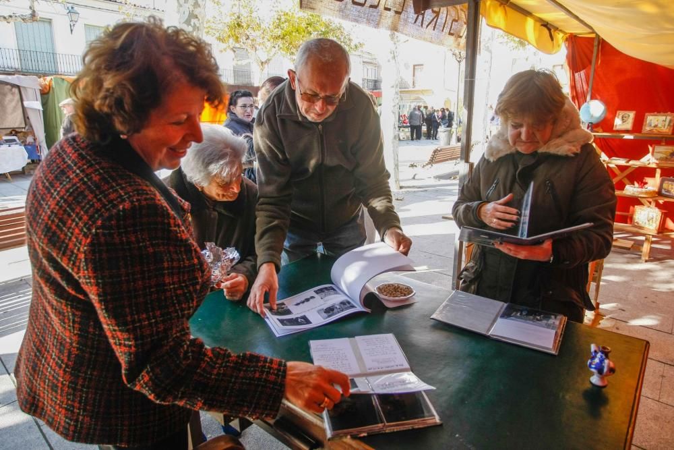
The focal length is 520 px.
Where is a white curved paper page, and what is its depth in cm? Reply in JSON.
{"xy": [366, 266], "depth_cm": 151.1}
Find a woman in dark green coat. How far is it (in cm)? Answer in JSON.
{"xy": [553, 204], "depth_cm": 158.2}
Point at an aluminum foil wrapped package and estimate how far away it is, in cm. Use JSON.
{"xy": [220, 260], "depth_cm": 164.6}
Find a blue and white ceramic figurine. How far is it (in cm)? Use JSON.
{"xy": [600, 365], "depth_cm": 115.5}
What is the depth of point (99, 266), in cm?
87.6
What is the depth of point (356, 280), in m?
1.50
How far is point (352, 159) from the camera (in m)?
1.94
